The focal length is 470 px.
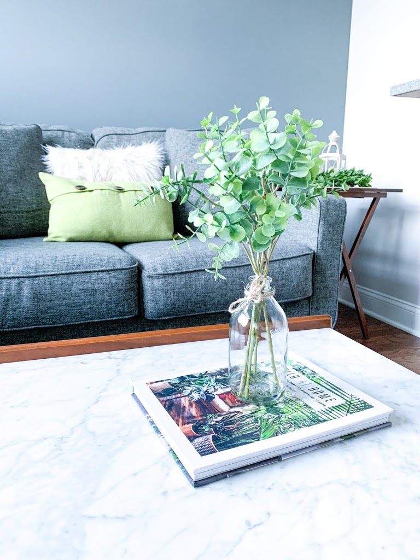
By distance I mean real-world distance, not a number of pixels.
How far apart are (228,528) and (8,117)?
7.06 ft

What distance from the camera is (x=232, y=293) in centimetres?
154

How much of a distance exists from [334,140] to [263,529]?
2.14 metres

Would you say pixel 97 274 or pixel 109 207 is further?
pixel 109 207

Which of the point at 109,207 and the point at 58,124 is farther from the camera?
the point at 58,124

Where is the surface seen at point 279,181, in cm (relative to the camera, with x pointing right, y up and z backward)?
(9, 13, -62)

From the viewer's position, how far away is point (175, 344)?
99 centimetres

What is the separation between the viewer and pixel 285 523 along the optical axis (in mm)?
486

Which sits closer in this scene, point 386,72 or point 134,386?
point 134,386

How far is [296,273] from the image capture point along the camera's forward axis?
1623 mm

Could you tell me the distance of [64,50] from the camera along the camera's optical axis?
7.16 ft

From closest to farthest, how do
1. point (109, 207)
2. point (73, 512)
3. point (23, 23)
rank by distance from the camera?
point (73, 512) → point (109, 207) → point (23, 23)

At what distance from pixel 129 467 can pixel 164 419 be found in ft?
0.32

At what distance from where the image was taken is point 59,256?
1.41 meters

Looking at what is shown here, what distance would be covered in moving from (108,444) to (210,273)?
0.88 meters

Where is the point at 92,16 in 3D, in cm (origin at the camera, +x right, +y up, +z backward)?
(-54, 122, -220)

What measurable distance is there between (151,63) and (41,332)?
5.09ft

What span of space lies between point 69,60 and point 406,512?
228 centimetres

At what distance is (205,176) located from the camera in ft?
2.01

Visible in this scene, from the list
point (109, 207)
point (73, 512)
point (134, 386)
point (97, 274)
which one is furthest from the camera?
point (109, 207)

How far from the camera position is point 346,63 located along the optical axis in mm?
2719

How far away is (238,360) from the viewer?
28.1 inches

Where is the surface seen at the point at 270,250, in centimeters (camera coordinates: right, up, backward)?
(9, 4, -67)
